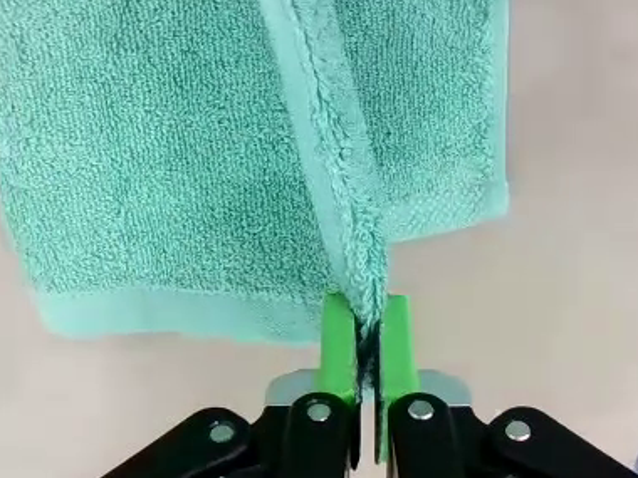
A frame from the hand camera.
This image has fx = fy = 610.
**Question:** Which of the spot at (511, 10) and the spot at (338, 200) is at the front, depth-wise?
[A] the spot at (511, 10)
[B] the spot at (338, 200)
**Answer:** [B]

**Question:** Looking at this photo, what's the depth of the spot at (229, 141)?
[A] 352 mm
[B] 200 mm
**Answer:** [B]

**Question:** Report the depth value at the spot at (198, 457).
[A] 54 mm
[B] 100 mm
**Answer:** [B]

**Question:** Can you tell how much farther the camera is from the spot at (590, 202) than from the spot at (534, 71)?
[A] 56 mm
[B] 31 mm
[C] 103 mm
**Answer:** [B]

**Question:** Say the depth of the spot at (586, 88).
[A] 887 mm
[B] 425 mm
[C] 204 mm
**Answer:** [C]

